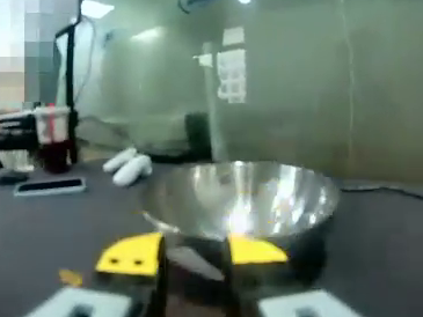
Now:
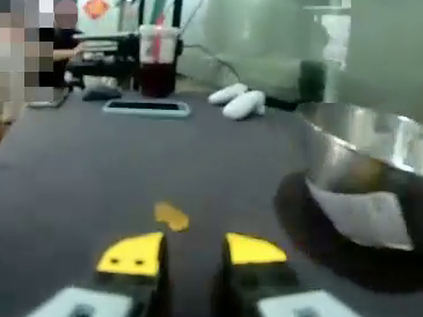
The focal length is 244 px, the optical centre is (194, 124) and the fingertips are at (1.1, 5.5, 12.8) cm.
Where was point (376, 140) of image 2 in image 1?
[223, 192]
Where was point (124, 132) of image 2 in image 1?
[32, 214]
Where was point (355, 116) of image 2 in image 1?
[197, 176]
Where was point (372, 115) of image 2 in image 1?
[214, 170]
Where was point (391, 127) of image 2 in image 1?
[235, 177]
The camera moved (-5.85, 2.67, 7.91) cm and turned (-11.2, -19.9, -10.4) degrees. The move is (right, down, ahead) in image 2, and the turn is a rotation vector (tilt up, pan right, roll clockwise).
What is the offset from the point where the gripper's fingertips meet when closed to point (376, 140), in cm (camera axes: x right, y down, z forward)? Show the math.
Same point in image 1: (223, 192)
Lens distortion: too large to triangulate
Estimated depth ≈ 19.3 cm
Right of the camera ≈ 18.0 cm
Down from the camera ≈ 1.6 cm
Offset = (right, down, depth) − fingertips = (18.0, 1.6, 19.3) − (1.1, 5.5, 12.8) = (16.9, -3.9, 6.5) cm
Between the fingers? no
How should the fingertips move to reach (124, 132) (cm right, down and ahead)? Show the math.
Same point in image 1: (32, 214)
Lens distortion: too large to triangulate
Estimated depth ≈ 35.1 cm
Right of the camera ≈ -10.4 cm
Down from the camera ≈ 1.2 cm
Offset = (right, down, depth) − fingertips = (-10.4, 1.2, 35.1) − (1.1, 5.5, 12.8) = (-11.5, -4.3, 22.3) cm
Between the fingers? no
